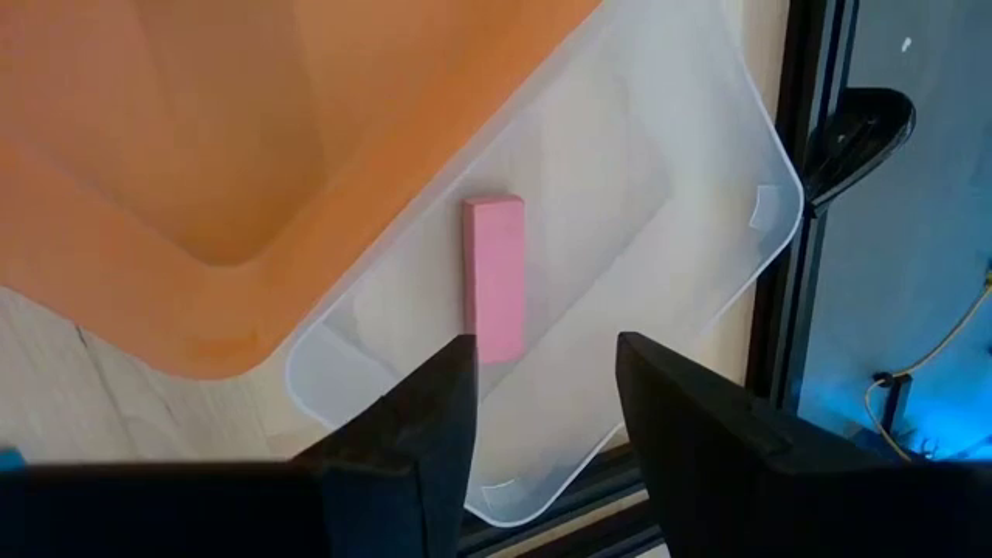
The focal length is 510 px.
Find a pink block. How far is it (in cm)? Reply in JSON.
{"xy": [496, 278], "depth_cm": 22.3}
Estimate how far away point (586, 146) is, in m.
0.238
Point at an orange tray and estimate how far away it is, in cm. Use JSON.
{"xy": [202, 140], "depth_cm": 17.6}
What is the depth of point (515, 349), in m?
0.238
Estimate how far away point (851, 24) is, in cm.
25.7
